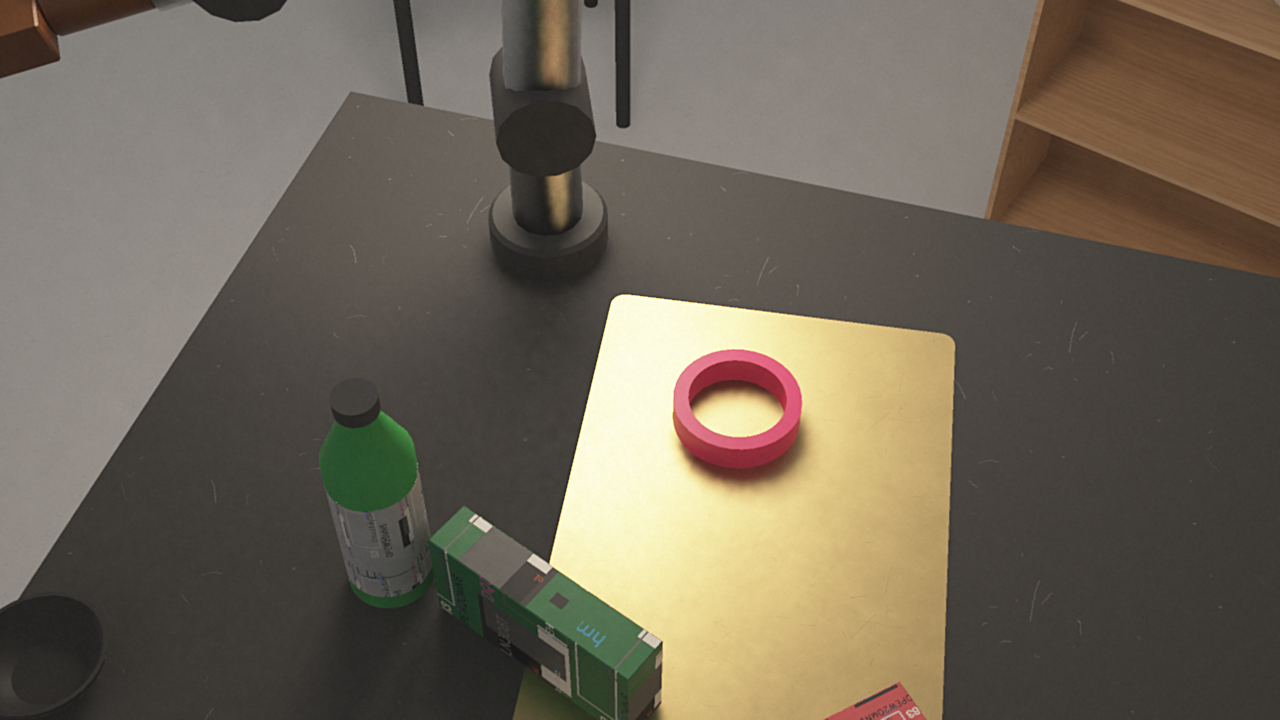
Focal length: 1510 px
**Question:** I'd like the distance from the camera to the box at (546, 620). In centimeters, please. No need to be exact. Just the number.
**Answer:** 96

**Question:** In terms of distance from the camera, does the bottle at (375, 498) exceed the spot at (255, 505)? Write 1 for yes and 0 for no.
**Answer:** 0

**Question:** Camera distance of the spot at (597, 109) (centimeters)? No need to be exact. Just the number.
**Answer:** 287

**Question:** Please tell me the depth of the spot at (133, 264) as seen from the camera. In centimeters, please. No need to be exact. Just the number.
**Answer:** 260

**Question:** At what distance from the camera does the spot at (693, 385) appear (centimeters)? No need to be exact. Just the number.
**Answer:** 118

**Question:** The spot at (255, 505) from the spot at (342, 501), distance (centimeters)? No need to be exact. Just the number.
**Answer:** 18

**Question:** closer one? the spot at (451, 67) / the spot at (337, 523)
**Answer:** spot at (337, 523)

